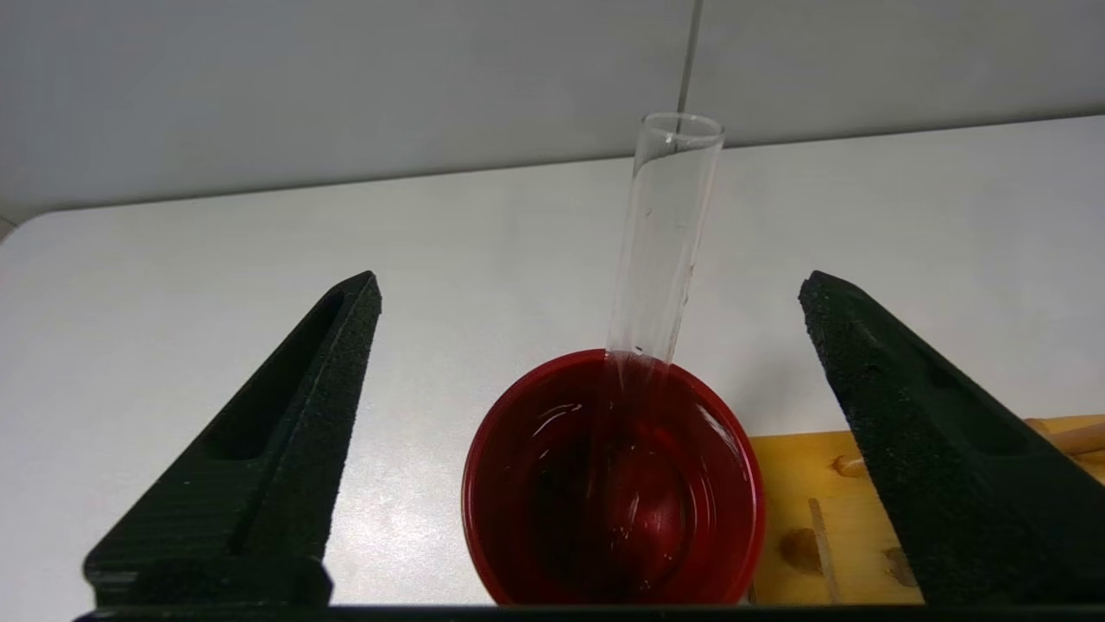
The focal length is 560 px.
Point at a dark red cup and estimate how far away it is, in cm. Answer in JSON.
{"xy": [685, 562], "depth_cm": 18.6}
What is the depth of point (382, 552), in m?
0.243
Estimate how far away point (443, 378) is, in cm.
27.4
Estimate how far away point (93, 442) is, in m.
0.279
